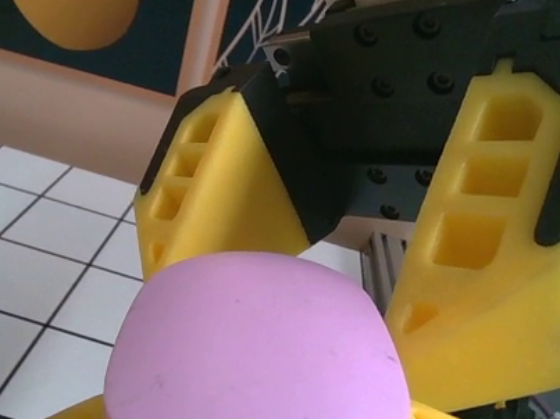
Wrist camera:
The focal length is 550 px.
> Find the depth of the spot seen at <259, 396>. (in centimetres) Reply in plain English.
From the lens, the spot seen at <259, 396> is about 6.2 cm away.
> Straight-line distance, point <81, 315> to point <335, 167> (centimetres)? Reply in plain English.
A string stretched from point <81, 315> to point <335, 167> would measure 37.9 cm.
> Point <78, 10> vs point <250, 389>, which is nearer the lens? Reply in plain English.
Of point <250, 389> and point <78, 10>, the one nearer the lens is point <250, 389>.
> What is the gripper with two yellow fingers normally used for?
Grasping and holding objects
> I'm wondering how far point <474, 190> is from the spot seen at <259, 396>. (in centimetres) Reply in plain English.
In the real scene, the spot seen at <259, 396> and point <474, 190> are separated by 6.1 cm, point to point.
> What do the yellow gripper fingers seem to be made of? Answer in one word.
Plastic
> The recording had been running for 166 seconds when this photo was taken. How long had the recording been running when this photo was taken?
The recording had been running for 166 seconds.
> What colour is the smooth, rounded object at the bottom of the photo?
Light pinkish purple
